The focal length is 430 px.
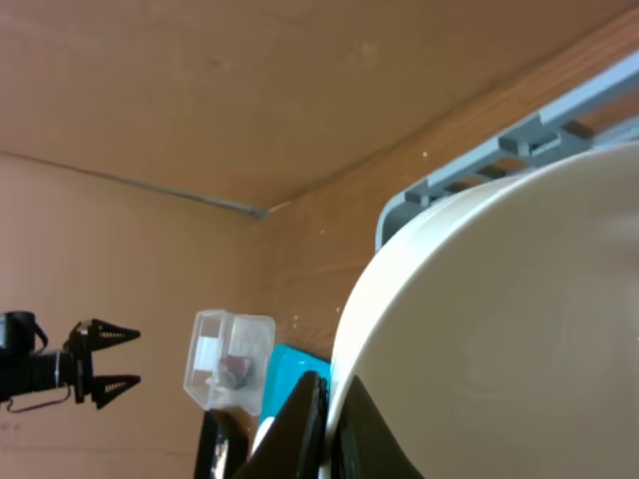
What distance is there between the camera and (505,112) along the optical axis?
393 mm

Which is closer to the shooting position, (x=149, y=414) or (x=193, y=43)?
(x=193, y=43)

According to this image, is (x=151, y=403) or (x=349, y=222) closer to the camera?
(x=349, y=222)

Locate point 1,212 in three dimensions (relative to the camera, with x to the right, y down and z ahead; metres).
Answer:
(-0.757, -0.065, 1.037)

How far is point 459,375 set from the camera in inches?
5.20

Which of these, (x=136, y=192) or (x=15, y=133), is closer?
(x=15, y=133)

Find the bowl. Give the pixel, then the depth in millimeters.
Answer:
(573, 306), 132 millimeters

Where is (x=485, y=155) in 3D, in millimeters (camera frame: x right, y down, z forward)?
(102, -52, 262)

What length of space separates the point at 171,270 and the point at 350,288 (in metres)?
0.734

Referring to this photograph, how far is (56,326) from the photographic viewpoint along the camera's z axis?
104.9cm

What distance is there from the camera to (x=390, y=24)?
0.343 metres

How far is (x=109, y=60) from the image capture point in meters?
0.465

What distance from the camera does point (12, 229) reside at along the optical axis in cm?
104.2

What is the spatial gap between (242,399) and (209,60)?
2.327ft

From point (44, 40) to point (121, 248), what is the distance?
2.512 feet

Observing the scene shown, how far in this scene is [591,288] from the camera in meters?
0.130

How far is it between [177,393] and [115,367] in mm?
171

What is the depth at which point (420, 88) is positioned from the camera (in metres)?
0.429
